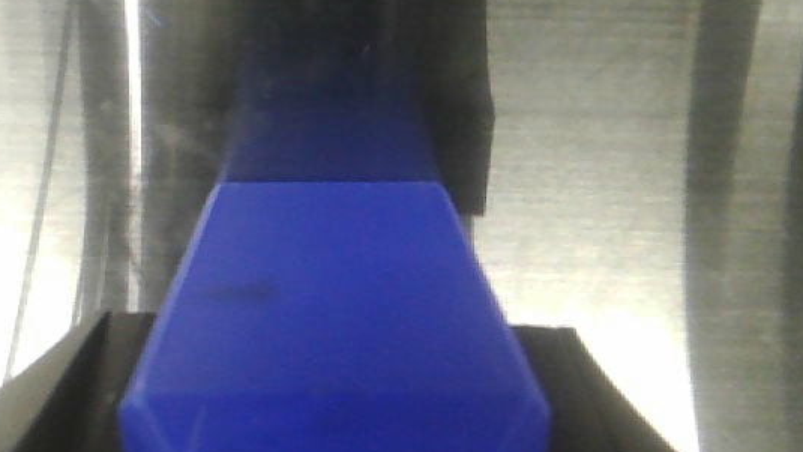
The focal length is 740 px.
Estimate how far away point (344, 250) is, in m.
0.107
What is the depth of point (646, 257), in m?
0.143
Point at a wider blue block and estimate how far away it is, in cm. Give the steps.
Pixel: (333, 409)
Edge pixels: (128, 393), (539, 393)
Size in the image = 539 - 128 = 411 px
Actual size ~ 4.2 cm
Distance from the camera = focal length * actual size / size in the image = 740 * 4.2 / 411 = 7.6 cm
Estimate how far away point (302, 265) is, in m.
0.102
